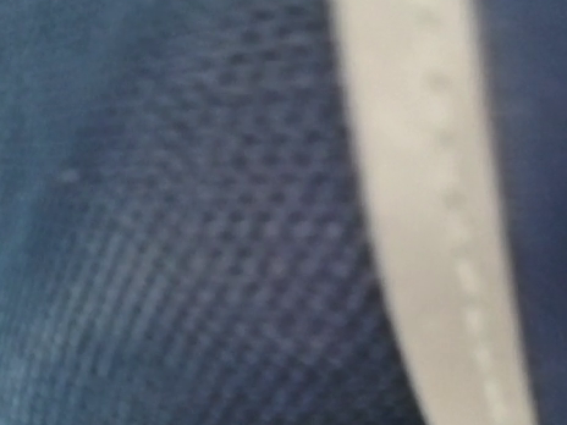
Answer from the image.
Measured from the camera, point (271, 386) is 111 mm away.
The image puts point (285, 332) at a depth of 110 mm.
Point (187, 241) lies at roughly 117 mm from the camera.
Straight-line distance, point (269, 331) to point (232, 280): 12 mm.
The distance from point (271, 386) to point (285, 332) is 10 mm.
